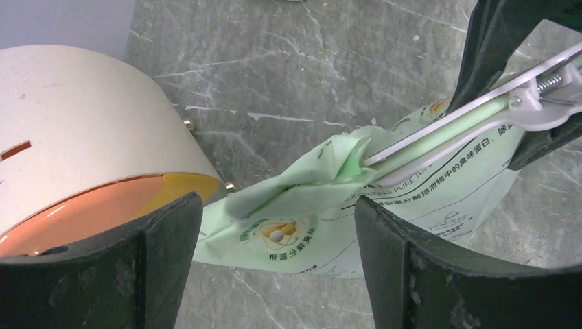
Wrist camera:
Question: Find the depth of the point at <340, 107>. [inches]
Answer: Maybe 15.0 inches.

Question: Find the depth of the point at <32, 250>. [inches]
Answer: Maybe 8.5 inches.

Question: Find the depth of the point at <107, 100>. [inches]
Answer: Maybe 10.4 inches.

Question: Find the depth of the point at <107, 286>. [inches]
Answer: Maybe 2.9 inches.

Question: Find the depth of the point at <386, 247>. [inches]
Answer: Maybe 4.0 inches.

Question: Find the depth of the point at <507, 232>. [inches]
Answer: Maybe 12.1 inches.

